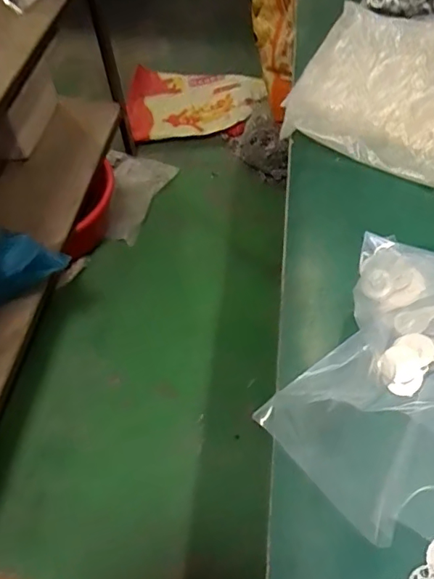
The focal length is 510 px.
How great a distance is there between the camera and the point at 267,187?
157.7 cm

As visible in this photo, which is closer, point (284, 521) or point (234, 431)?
point (284, 521)

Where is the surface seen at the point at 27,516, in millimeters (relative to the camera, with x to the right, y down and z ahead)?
(-390, 476, 1065)

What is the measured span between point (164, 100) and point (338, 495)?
5.591 feet

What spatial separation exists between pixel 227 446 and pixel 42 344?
533 mm

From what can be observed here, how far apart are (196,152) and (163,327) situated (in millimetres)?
693

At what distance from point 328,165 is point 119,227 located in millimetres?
981

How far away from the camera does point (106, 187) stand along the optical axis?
1.560 m

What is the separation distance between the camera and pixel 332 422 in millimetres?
421

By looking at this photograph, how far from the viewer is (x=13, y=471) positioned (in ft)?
3.687

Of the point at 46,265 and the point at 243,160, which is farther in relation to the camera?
the point at 243,160

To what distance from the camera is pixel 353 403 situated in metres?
0.430

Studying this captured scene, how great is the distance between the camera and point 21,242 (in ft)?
3.623

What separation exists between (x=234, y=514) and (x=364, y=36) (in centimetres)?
90.5

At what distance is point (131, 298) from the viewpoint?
54.97 inches

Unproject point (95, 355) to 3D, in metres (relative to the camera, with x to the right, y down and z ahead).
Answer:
(-0.301, 0.171, 1.302)

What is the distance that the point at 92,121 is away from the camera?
1567 millimetres

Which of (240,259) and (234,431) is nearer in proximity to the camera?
(234,431)

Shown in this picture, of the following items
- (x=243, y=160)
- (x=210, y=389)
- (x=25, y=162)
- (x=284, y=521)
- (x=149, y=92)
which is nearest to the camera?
(x=284, y=521)

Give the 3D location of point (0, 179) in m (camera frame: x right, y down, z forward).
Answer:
(-0.530, -0.265, 1.343)

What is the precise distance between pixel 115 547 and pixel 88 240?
81.7 centimetres

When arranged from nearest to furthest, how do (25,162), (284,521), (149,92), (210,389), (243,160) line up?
(284,521) → (210,389) → (25,162) → (243,160) → (149,92)

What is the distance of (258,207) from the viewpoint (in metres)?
1.521
